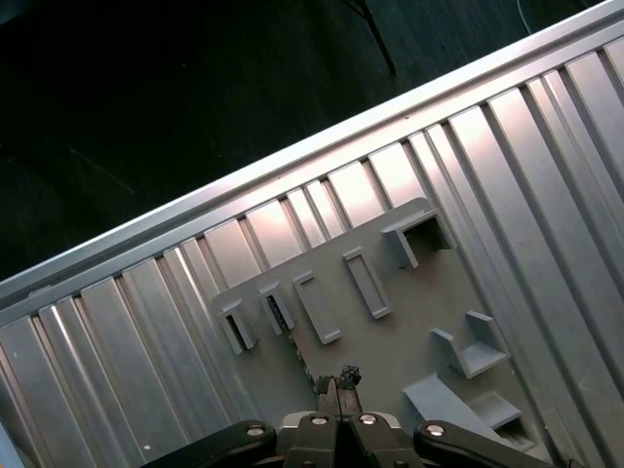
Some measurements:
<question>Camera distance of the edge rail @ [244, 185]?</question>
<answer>339 mm, roughly.</answer>
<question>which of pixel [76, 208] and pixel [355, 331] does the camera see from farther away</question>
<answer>My answer is pixel [76, 208].</answer>
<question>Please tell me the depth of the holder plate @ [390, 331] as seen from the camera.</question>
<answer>It's 329 mm away.</answer>
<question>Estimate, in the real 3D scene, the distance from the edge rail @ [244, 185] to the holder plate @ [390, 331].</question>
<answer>That's roughly 179 mm.</answer>
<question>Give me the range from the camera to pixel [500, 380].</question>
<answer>The depth is 332 mm.</answer>
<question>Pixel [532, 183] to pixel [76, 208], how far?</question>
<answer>I'd say 1208 mm.</answer>
